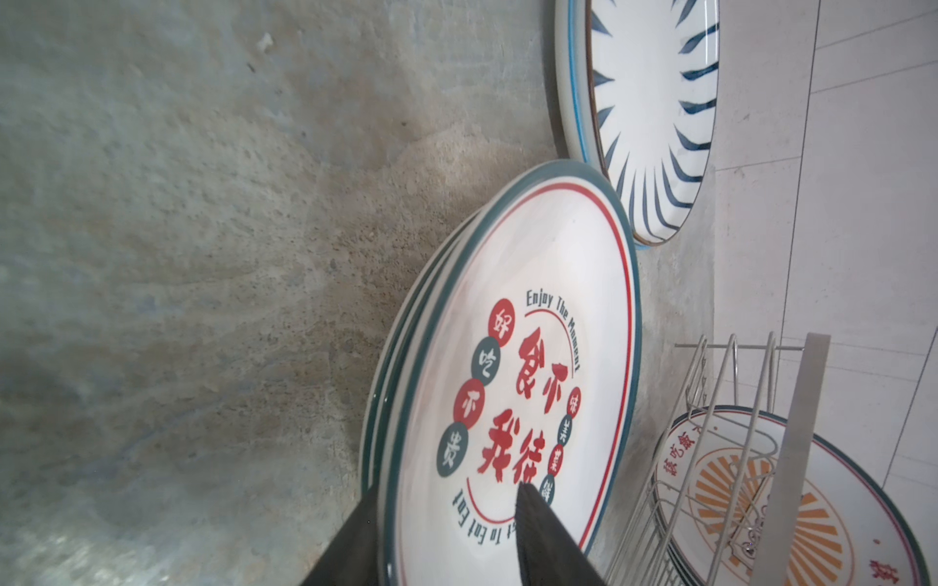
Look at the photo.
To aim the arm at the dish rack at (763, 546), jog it 19.7 cm to the right and 12.6 cm down.
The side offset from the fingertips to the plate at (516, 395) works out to 3.2 cm to the right.
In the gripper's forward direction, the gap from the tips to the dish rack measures 5.8 cm.
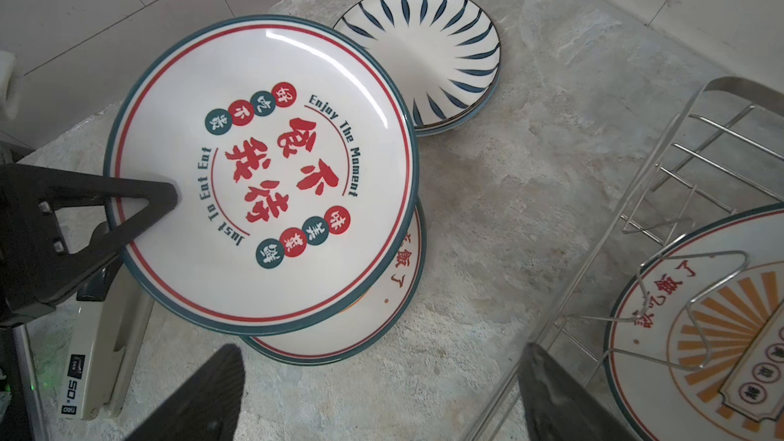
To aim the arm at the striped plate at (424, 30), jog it 6.9 cm to the right and 4.9 cm up.
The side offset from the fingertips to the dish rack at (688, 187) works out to 28.0 cm to the right.
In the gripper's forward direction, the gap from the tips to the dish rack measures 19.0 cm.
